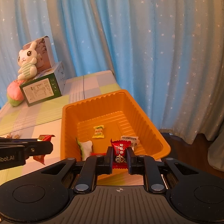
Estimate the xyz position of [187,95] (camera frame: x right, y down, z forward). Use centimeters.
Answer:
(59.7, -14.2, 90.3)

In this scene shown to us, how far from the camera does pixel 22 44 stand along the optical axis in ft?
2.440

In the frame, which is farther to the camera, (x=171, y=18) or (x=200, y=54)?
(x=200, y=54)

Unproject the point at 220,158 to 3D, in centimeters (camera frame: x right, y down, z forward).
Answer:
(95.0, 39.9, 78.4)

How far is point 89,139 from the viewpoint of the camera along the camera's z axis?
0.365 m

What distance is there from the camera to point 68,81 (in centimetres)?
75.0

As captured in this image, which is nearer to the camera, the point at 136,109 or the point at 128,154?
the point at 128,154

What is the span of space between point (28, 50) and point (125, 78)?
661mm

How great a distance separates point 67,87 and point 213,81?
37.46 inches

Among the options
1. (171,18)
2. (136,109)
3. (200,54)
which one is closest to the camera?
(136,109)

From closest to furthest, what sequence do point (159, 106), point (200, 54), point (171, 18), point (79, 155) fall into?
point (79, 155) < point (171, 18) < point (200, 54) < point (159, 106)

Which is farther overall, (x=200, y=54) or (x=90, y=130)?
(x=200, y=54)

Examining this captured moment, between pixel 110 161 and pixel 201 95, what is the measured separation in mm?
1004

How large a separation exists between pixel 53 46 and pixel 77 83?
335mm

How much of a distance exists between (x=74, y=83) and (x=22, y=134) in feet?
1.342

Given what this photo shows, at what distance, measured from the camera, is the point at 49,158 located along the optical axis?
1.071 feet

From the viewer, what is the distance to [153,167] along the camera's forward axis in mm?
75

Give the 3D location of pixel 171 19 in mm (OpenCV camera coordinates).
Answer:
(351, -584, 587)

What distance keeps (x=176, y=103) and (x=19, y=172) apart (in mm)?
1105

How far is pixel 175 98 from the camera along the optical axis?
95.5cm

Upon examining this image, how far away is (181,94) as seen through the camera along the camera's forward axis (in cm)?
92.1

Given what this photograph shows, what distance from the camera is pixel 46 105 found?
55.7 cm

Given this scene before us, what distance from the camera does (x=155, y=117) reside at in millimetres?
1082
